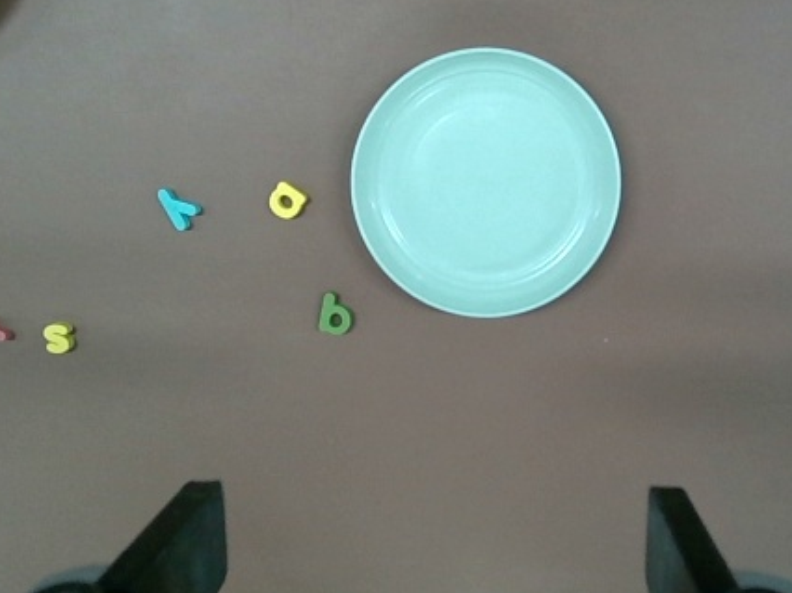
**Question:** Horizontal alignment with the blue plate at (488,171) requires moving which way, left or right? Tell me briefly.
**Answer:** My answer: right.

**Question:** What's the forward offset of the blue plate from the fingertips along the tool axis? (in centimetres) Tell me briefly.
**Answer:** Estimated 39.3cm.

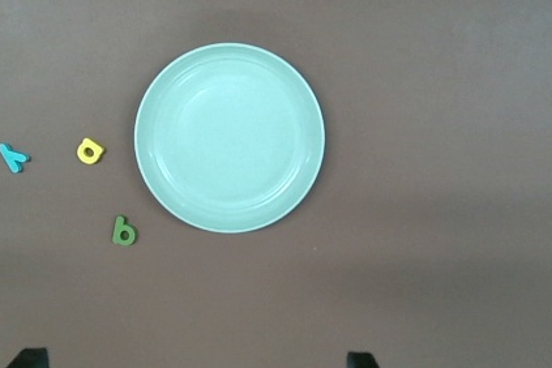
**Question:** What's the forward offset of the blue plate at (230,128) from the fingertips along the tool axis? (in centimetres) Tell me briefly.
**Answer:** Estimated 39.1cm.

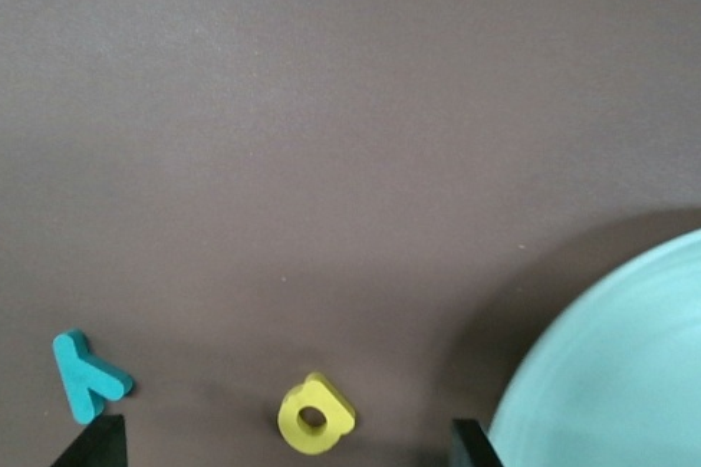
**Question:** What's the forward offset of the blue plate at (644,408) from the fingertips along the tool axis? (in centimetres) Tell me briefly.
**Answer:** Estimated 3.1cm.

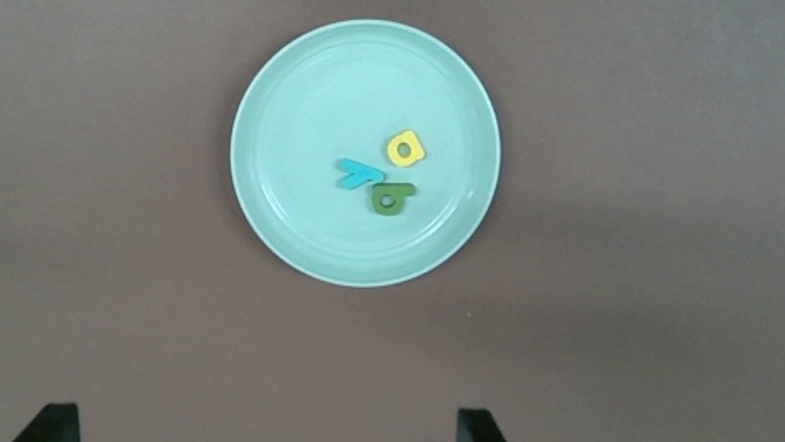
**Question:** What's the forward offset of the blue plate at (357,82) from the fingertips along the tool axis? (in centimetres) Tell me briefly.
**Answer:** Estimated 33.1cm.

